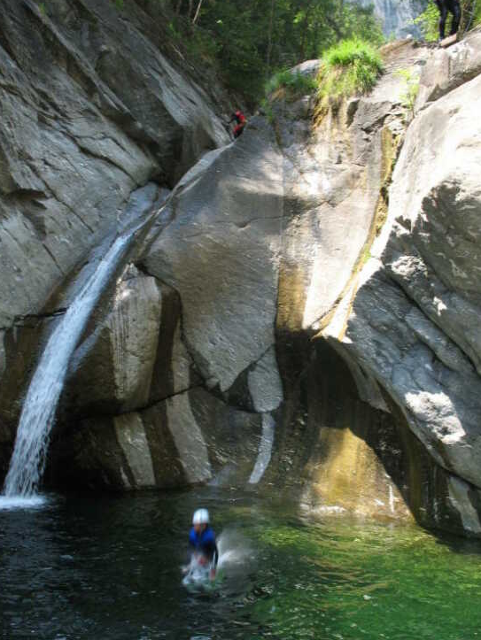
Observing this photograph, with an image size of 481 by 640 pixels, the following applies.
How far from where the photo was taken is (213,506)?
969 centimetres

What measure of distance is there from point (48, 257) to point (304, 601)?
339 inches

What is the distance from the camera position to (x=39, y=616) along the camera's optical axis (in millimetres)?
6225

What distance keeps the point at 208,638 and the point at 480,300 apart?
495 centimetres

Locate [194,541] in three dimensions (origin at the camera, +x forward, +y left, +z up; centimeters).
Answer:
(725, 51, -244)

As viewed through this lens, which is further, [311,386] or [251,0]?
[251,0]

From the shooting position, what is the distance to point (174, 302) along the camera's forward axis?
11336 mm

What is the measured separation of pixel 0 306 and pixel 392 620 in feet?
27.4

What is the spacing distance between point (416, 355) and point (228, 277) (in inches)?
150

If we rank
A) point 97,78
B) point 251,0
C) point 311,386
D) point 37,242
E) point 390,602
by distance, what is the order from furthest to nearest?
point 251,0
point 97,78
point 37,242
point 311,386
point 390,602

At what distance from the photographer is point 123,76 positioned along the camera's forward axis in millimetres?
17951

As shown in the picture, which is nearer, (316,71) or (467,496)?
(467,496)

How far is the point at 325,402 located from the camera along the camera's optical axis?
10.6 metres

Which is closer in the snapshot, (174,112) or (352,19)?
(174,112)

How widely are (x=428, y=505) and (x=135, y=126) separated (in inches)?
474

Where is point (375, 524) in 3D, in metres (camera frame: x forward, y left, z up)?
(9.10, -1.87, -2.84)

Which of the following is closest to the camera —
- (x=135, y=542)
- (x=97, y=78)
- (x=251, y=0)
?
(x=135, y=542)

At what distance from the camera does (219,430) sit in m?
11.1

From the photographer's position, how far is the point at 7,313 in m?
11.6

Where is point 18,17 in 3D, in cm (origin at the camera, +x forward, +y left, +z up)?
(1529, 510, 696)

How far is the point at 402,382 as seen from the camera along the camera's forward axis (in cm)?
893

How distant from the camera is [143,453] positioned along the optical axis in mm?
10827

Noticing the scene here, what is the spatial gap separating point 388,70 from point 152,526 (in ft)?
32.0
